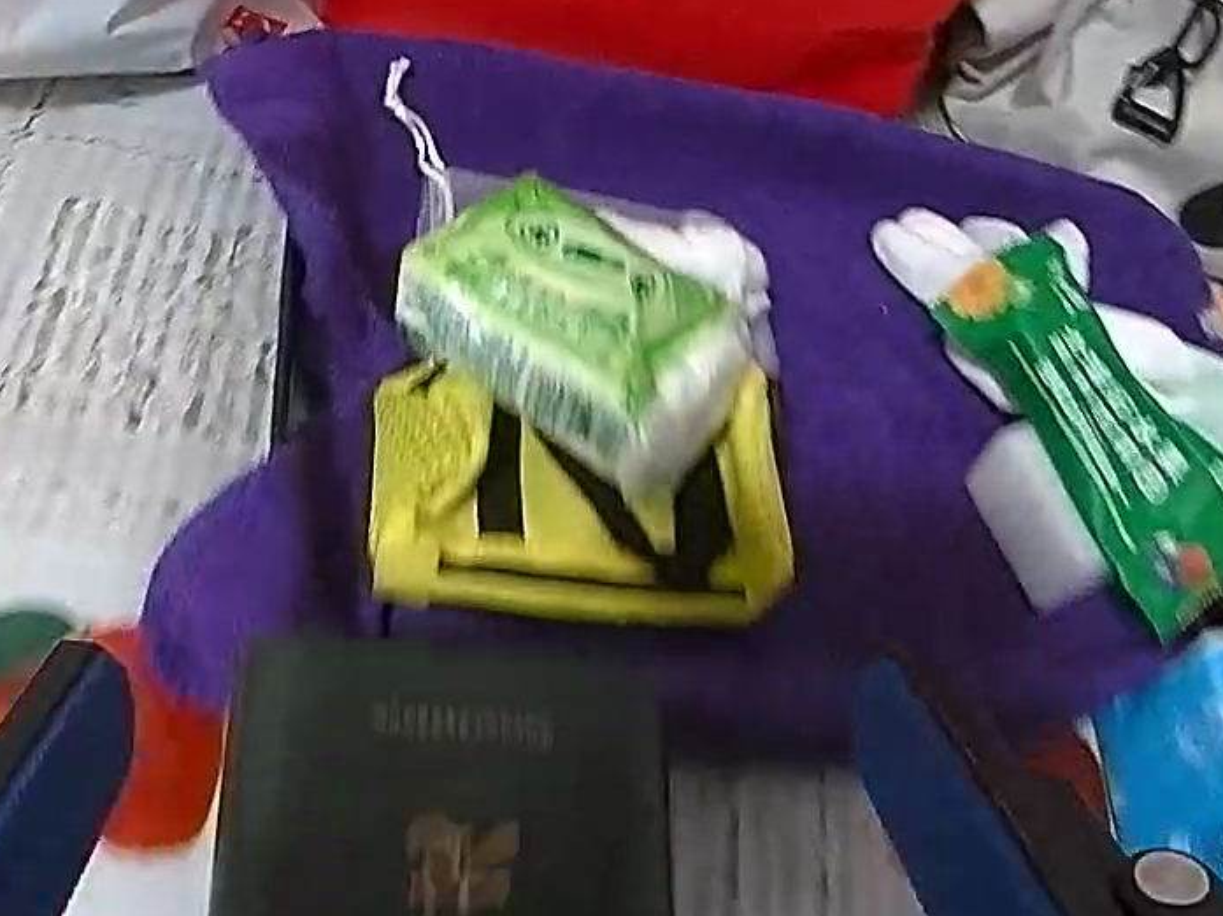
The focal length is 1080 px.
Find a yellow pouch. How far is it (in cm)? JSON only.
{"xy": [578, 539], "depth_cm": 25.1}
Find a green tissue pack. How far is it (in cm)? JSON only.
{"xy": [569, 337], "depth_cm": 23.5}
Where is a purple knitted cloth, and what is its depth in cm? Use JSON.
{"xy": [846, 241], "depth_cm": 36.8}
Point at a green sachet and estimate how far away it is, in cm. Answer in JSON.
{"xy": [1104, 434], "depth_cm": 28.3}
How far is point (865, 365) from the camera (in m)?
0.333
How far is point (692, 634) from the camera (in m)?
0.259
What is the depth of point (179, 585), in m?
0.212
